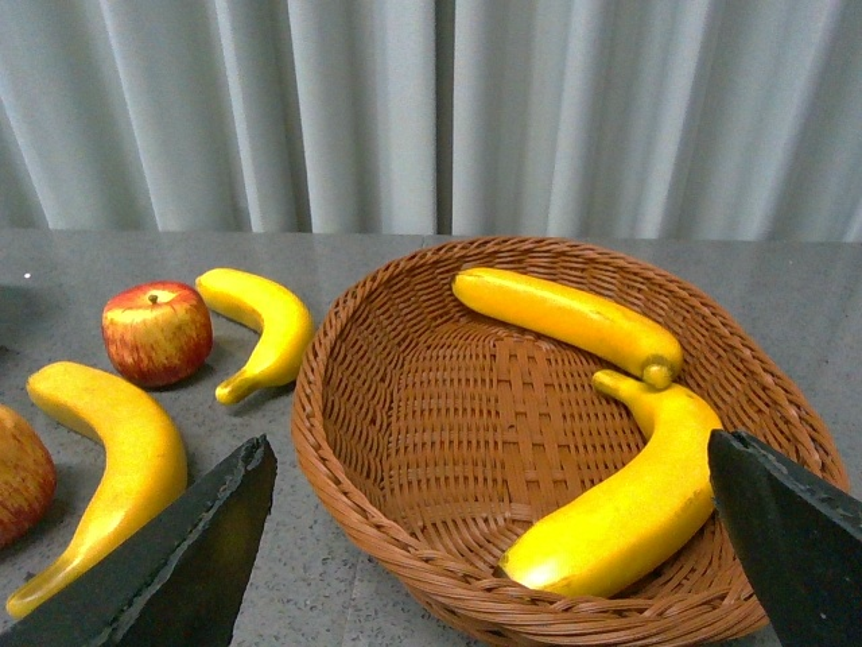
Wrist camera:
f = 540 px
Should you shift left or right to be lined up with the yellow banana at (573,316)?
Right.
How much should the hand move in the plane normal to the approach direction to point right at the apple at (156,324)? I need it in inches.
Left: 7.5 in; down: 4.1 in.
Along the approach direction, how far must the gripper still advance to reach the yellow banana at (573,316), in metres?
0.256 m.
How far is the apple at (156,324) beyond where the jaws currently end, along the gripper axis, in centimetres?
23.1 cm.
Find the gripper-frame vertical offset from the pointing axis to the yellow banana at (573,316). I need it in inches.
Down: 4.4 in.
